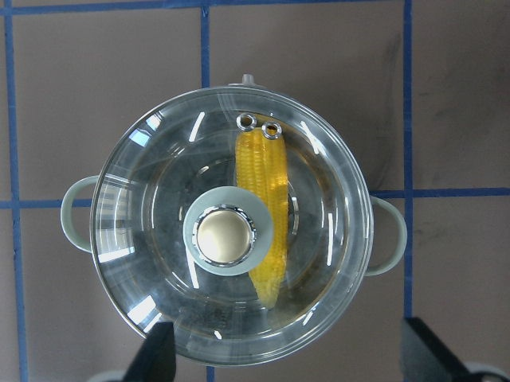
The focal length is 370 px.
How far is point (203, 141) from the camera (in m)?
0.36
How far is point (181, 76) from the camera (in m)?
0.44
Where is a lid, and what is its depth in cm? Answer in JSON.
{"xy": [231, 222], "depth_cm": 25.7}
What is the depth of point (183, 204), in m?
0.39
